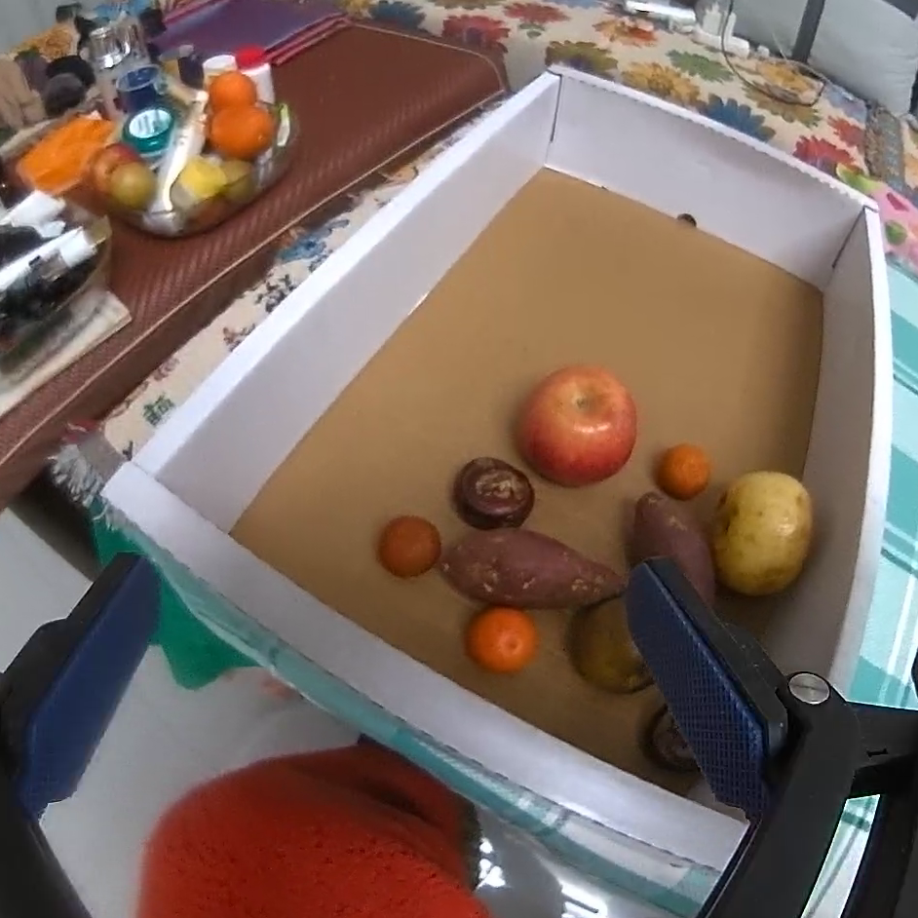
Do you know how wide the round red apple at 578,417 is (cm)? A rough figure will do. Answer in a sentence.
To grasp the round red apple at 578,417, the gripper must open about 7 centimeters.
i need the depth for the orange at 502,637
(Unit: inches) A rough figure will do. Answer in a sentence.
The z-distance from the camera to the orange at 502,637 is 11 inches.
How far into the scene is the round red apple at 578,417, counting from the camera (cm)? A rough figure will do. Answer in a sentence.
The z-distance from the camera to the round red apple at 578,417 is 31 centimeters.
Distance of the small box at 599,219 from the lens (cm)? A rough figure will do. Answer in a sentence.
The z-distance from the camera to the small box at 599,219 is 48 centimeters.
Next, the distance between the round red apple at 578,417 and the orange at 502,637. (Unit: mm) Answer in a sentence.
Measured point to point, the round red apple at 578,417 and the orange at 502,637 are 119 millimeters apart.
